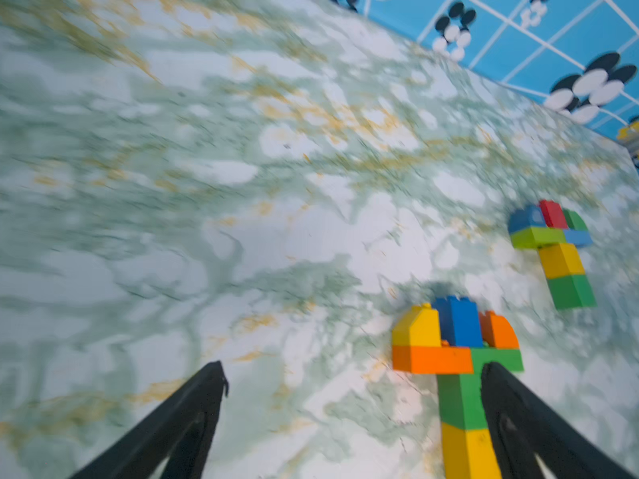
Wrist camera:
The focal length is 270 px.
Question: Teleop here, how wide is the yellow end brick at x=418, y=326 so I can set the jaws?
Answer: Approximately 39 mm

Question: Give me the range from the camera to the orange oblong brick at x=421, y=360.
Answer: Approximately 228 mm

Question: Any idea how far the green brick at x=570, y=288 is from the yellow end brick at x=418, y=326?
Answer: Approximately 240 mm

